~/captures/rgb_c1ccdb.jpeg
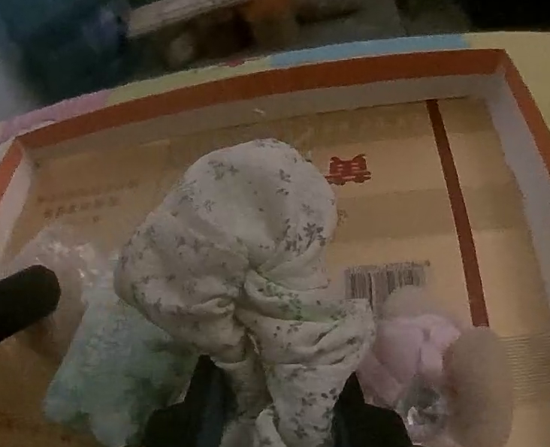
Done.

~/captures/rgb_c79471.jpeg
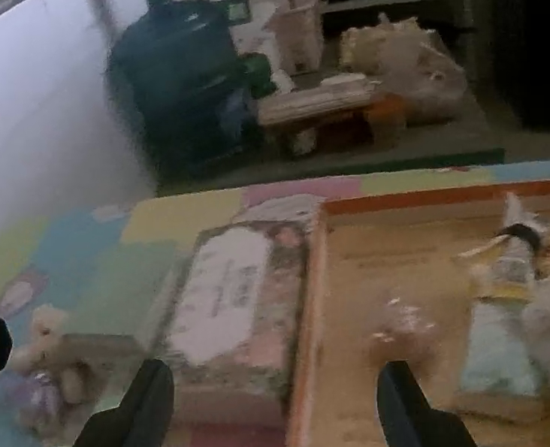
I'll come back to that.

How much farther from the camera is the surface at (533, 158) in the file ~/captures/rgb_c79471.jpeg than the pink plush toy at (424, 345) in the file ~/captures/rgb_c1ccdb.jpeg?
148.2 centimeters.
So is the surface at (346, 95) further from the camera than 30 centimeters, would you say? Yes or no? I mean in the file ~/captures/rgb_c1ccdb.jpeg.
No.
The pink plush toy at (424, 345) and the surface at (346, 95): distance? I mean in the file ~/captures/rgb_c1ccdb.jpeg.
Approx. 14.6 centimeters.
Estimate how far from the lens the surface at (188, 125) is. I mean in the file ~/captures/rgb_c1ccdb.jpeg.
Approx. 25.4 centimeters.
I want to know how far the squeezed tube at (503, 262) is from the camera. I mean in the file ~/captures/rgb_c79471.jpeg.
Approx. 27.2 centimeters.
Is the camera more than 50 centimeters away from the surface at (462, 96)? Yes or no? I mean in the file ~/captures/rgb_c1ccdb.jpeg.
No.
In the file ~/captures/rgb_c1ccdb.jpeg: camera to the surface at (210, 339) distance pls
Approx. 10.7 centimeters.
